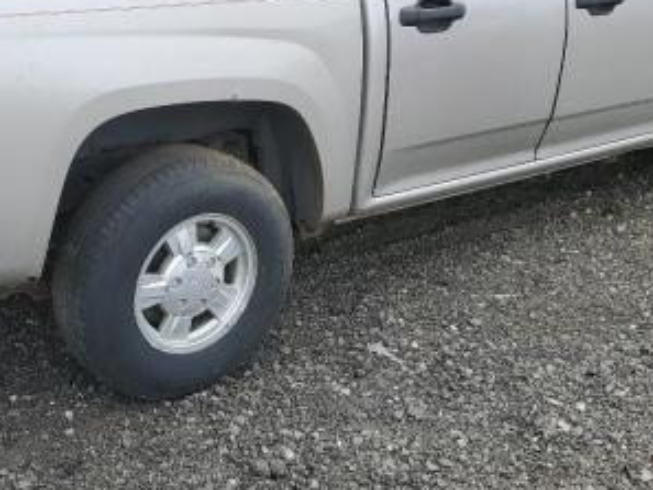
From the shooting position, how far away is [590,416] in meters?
3.82

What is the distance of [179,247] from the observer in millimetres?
3528

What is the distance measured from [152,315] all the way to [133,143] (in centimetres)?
55

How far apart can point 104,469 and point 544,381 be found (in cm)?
156

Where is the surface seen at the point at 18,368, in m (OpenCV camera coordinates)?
(-1.04, 0.42, 3.80)

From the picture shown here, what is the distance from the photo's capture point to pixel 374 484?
11.1ft

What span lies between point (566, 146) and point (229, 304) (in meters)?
1.83

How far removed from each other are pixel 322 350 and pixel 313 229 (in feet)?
1.42

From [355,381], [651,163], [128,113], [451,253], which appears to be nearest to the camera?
[128,113]

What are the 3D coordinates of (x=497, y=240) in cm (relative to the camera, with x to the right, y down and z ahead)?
(75, -2, 516)

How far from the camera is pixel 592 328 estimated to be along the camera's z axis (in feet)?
14.5

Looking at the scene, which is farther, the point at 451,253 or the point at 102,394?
the point at 451,253

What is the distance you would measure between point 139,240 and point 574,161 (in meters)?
2.23

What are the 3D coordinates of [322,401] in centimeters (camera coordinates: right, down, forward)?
(-2, 51, 377)

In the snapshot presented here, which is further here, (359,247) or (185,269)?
(359,247)

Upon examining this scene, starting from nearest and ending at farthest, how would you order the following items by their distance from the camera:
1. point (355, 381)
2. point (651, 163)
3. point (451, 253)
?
point (355, 381) → point (451, 253) → point (651, 163)

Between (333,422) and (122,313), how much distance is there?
2.52ft

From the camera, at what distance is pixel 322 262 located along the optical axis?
4.81m

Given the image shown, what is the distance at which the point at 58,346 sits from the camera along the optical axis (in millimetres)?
3965

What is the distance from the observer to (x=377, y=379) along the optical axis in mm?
3934

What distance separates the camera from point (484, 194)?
570 cm

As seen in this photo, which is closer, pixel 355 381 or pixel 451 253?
pixel 355 381

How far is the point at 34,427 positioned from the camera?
11.5ft
